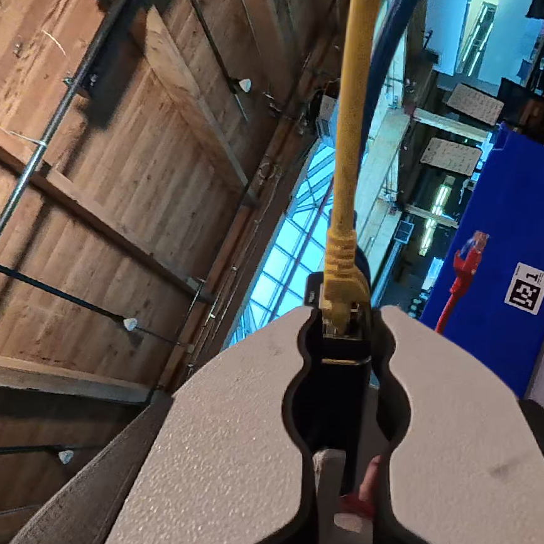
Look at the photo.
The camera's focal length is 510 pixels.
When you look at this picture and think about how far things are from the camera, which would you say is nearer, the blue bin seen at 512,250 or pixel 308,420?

pixel 308,420

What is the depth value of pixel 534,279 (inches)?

around 16.2 inches

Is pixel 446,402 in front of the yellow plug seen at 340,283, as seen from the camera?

yes

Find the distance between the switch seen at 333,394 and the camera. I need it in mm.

around 139 millimeters

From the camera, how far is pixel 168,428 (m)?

around 0.088 meters

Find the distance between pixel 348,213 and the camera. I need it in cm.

around 12.0 centimeters

